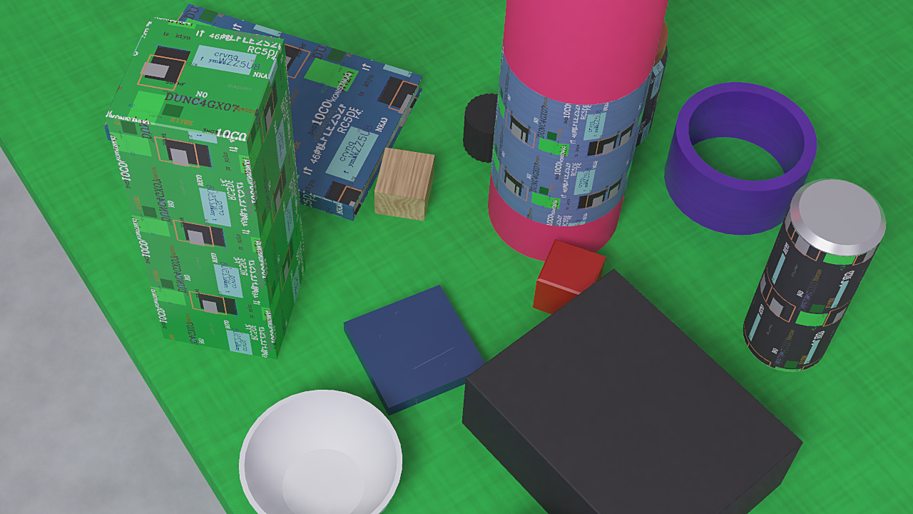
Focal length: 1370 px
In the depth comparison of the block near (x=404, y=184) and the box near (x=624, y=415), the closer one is the box.
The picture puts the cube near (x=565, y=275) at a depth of 0.847 m.
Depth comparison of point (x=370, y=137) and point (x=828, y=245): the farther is point (x=370, y=137).
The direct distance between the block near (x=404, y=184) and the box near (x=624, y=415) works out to 0.226 m.
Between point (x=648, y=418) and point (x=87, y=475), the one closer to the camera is point (x=648, y=418).
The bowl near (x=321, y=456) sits 0.804 m from the camera.
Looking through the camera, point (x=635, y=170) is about 0.940 m away.
